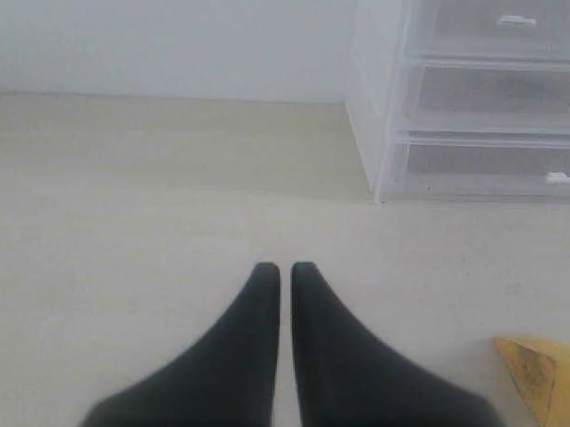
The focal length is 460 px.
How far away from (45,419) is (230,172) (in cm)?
27.2

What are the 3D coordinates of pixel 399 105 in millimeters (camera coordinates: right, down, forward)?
(96, -91, 385)

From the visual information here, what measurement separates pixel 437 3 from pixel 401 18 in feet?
0.088

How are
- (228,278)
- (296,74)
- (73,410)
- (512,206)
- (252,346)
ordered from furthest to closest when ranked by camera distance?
(296,74) → (512,206) → (228,278) → (73,410) → (252,346)

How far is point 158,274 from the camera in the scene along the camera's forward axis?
351 mm

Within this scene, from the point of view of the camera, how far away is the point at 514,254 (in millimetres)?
398

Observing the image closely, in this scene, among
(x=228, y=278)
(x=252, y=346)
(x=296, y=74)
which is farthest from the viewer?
(x=296, y=74)

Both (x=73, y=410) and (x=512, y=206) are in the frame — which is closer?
(x=73, y=410)

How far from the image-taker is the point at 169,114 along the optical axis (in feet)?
1.844

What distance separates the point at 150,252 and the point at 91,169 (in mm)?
143

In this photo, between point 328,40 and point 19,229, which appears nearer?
point 19,229

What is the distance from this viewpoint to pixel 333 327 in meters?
0.084

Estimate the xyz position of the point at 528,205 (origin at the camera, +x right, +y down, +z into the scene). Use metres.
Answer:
(0.239, -0.008, 0.458)

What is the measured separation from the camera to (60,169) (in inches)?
17.82

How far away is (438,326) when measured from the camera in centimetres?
33.1

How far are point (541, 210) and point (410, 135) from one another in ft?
0.532

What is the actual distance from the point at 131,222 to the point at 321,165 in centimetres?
20.4

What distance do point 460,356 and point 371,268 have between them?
0.294ft

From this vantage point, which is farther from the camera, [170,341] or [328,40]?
[328,40]

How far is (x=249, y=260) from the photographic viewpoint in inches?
14.47

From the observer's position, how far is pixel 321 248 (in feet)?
1.264

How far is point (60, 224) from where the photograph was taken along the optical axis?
0.388 metres

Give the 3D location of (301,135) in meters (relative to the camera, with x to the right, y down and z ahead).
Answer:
(0.020, -0.093, 0.543)
